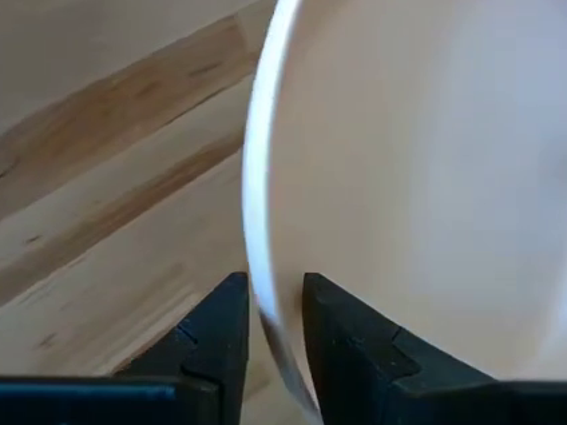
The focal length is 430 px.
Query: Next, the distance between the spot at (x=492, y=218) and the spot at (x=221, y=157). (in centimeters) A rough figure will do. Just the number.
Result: 20
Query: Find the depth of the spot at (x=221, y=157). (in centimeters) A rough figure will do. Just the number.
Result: 32
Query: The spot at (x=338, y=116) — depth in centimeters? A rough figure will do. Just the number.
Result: 11
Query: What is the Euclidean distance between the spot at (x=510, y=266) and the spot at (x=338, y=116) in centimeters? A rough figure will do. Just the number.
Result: 10
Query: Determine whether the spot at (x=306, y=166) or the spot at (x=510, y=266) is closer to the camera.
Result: spot at (x=306, y=166)
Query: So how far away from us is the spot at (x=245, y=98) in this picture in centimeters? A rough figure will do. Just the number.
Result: 32
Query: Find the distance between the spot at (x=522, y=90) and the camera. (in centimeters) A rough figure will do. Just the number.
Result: 16
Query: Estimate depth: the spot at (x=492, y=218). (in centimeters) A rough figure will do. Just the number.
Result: 16
